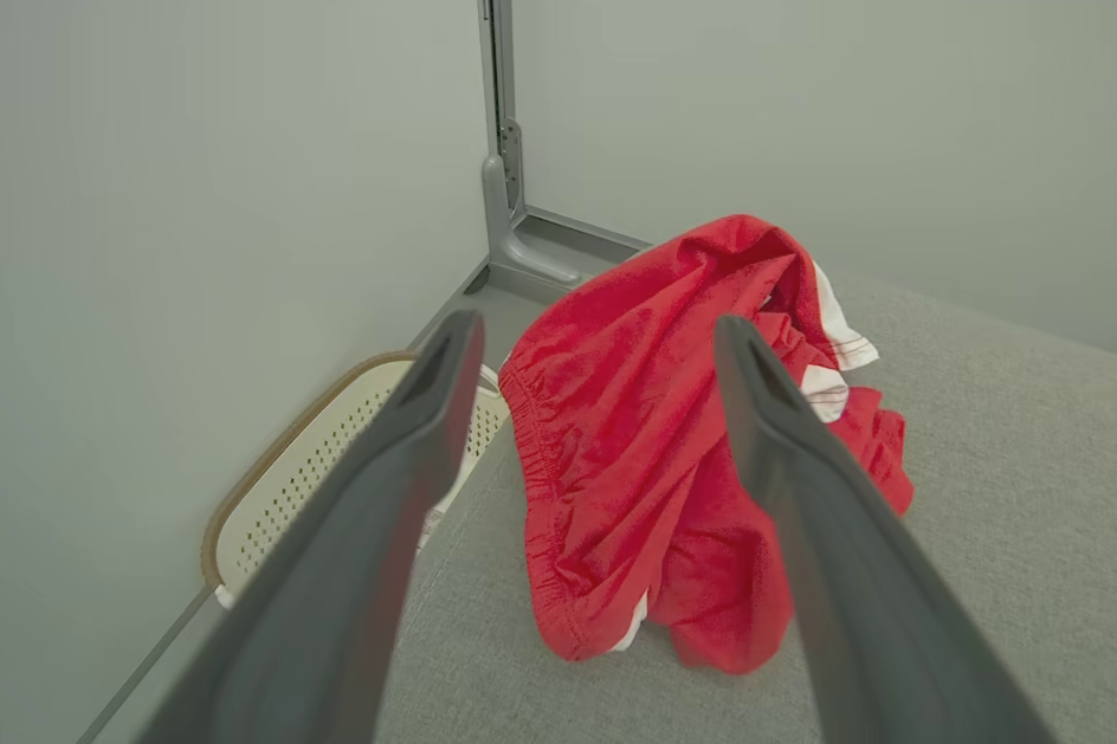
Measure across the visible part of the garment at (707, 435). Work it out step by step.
Physical span ≈ 21.3 cm
Edge pixels: (679, 237), (741, 673)
Apparent span = √((741 − 679)² + (673 − 237)²) = 440 px
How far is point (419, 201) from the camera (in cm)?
71.8
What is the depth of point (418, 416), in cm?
7.9
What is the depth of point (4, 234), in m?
0.319
